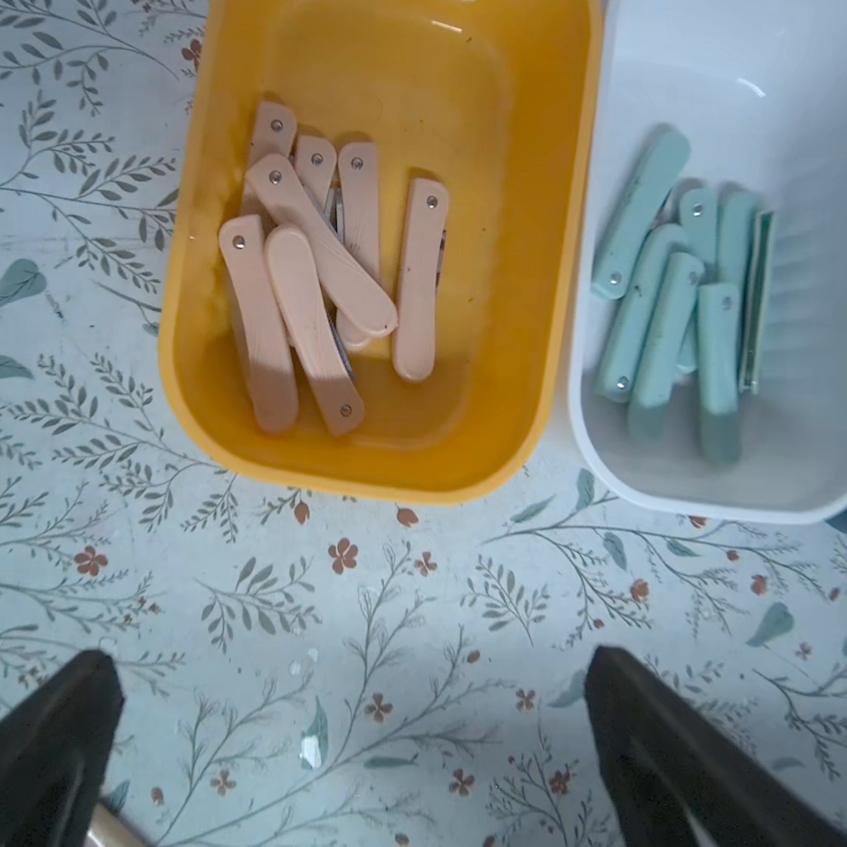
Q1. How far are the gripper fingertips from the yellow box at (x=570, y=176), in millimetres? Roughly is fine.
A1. 206 millimetres

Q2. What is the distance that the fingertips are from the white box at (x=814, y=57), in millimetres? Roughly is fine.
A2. 363 millimetres

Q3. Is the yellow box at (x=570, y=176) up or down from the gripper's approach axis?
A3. up

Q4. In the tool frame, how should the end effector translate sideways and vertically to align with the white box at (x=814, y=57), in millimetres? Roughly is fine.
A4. 237 millimetres right and 114 millimetres up

